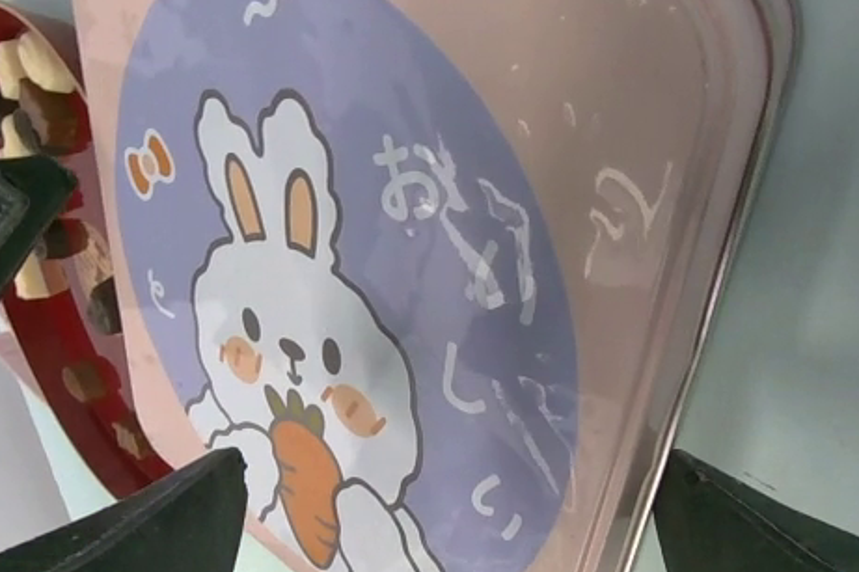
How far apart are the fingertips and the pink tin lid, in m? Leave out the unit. 0.053
